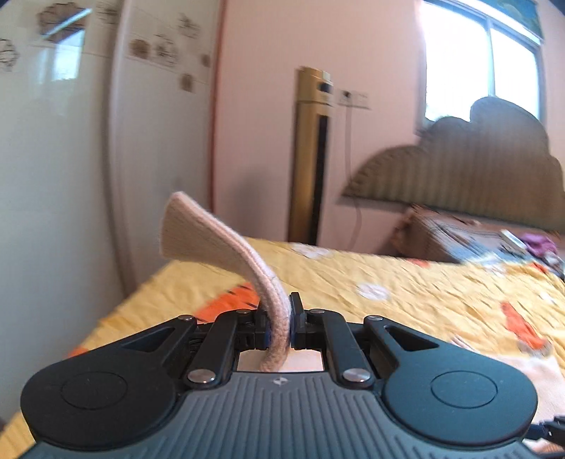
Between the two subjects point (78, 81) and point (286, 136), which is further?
point (286, 136)

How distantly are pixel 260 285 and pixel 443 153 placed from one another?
4.739ft

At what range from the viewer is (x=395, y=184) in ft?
4.128

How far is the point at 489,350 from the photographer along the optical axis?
289 millimetres

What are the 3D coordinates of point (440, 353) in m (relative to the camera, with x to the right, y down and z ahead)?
(0.047, 0.035, 0.061)

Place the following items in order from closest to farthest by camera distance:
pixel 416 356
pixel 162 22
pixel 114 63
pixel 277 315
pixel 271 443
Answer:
1. pixel 271 443
2. pixel 416 356
3. pixel 277 315
4. pixel 114 63
5. pixel 162 22

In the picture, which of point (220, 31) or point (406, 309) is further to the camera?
point (220, 31)

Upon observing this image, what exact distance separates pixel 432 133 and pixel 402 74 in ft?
1.158

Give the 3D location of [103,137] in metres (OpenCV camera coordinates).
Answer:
(-0.508, -0.280, 0.604)

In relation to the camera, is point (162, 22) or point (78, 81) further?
point (162, 22)

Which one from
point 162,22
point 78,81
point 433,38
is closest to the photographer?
point 78,81

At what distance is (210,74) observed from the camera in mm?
1185

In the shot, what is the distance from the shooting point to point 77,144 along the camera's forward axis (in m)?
0.521

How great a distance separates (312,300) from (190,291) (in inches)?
8.16

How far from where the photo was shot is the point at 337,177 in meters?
1.314

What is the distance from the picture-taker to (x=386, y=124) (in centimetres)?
119.5

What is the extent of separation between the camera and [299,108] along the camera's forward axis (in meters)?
0.813

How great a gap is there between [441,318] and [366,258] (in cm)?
25.5

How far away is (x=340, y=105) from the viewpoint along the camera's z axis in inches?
47.13

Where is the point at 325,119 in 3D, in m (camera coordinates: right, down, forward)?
(0.154, -0.385, 0.820)

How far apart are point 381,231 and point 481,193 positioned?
672 mm

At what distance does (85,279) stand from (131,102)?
0.565 metres

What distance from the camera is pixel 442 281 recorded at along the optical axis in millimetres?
513
